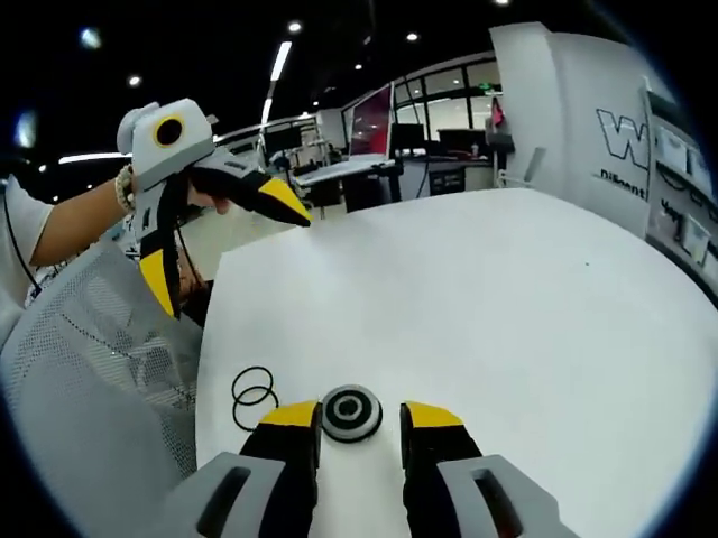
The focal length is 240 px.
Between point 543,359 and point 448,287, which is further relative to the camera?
point 448,287

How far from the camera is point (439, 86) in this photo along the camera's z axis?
7.888 feet

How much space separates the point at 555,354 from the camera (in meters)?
0.155

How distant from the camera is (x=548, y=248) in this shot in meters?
0.303

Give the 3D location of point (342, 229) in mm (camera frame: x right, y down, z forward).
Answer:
(-39, -109, 462)

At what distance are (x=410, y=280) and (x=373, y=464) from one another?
0.207 m

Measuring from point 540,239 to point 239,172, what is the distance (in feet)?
1.464

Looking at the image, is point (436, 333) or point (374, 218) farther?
point (374, 218)

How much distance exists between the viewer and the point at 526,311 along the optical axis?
20.7 centimetres

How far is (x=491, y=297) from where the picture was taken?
0.768 feet

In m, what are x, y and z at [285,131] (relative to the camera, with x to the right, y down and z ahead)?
(-0.930, -1.849, 2.340)

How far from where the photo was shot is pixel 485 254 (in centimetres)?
30.9

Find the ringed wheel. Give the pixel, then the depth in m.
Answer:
[350,414], 0.137 m

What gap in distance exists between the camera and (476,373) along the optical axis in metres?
0.164

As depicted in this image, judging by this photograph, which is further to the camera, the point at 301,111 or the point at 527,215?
the point at 301,111

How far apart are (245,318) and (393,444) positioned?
21.8cm

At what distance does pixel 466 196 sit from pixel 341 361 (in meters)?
0.586

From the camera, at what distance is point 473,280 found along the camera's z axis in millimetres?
263
